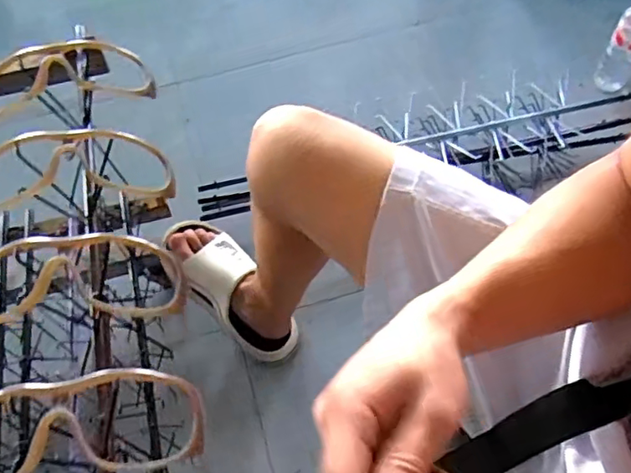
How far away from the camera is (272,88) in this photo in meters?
1.13

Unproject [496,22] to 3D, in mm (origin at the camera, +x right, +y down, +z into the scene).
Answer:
(405, -480, 1313)

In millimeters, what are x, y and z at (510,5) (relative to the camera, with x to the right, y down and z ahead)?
(438, -521, 1323)

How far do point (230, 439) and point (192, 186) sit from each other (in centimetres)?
55.4

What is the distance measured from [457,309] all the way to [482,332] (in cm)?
2.6

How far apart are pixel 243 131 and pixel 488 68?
58.0 centimetres

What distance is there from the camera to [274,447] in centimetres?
75.2

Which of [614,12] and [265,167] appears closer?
[265,167]

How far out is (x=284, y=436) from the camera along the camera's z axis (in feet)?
2.50

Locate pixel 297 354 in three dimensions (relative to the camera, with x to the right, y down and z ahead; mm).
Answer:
(-26, 168, 813)

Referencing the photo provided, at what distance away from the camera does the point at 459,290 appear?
1.089 feet

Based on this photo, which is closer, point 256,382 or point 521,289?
point 521,289

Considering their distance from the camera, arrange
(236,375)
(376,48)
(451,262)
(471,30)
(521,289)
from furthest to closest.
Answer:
(471,30)
(376,48)
(236,375)
(451,262)
(521,289)

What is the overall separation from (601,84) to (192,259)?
0.84 metres

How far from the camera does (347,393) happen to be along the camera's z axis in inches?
10.76

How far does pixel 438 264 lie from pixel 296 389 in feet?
1.34

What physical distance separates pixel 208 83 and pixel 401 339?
0.89 m

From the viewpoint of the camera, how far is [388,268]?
0.46 meters

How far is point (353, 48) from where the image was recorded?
1.16m

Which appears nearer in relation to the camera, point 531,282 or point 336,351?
point 531,282

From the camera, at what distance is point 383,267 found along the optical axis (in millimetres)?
460

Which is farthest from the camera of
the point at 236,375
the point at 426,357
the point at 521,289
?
the point at 236,375

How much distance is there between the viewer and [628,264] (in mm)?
367
